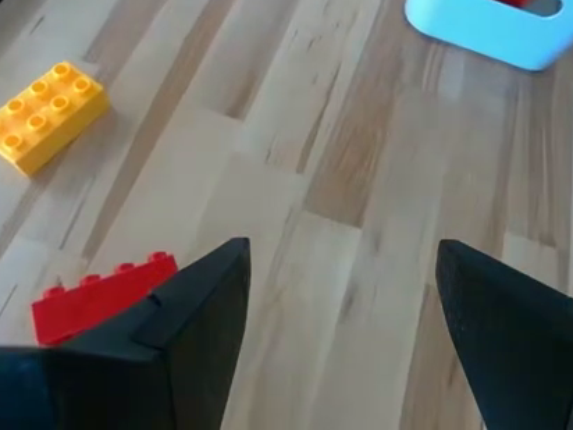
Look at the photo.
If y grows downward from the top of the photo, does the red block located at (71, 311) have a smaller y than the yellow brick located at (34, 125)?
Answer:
No.
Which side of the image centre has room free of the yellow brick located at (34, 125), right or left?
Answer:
Right.
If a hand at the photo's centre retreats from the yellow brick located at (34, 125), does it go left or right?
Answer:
Right.
